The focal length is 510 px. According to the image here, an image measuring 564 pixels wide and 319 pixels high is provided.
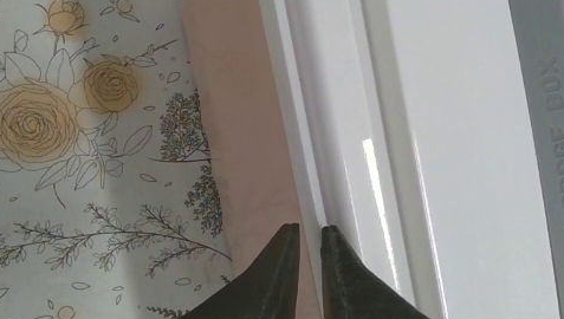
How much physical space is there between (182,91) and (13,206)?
0.332ft

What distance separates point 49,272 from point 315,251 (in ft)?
0.519

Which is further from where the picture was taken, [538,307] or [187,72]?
[187,72]

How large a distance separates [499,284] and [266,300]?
4.19 inches

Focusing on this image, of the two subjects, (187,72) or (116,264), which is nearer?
(116,264)

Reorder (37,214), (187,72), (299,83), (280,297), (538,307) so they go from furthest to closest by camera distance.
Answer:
(187,72) > (37,214) > (538,307) > (299,83) > (280,297)

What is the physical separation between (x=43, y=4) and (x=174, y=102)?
78 mm

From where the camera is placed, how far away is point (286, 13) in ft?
0.498

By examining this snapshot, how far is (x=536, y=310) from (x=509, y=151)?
0.188 feet

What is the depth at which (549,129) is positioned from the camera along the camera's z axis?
7.22 inches

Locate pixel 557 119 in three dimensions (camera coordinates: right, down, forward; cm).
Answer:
(10.5, -1.5, 18.7)

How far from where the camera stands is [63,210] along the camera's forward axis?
0.834 feet

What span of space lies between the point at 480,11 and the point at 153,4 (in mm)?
180

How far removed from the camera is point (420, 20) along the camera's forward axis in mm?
161

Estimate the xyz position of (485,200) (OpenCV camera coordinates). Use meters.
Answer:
(0.069, 0.014, 0.166)

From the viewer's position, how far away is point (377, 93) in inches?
6.11

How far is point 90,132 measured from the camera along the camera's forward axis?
0.861ft

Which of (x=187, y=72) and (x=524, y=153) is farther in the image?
(x=187, y=72)

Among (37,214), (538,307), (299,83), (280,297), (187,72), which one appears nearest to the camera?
(280,297)

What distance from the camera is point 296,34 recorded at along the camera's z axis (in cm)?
15.0

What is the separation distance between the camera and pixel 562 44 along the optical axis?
19.3cm

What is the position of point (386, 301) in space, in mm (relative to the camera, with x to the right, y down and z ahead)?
(18, 25, 87)

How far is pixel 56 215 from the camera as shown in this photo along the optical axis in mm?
253
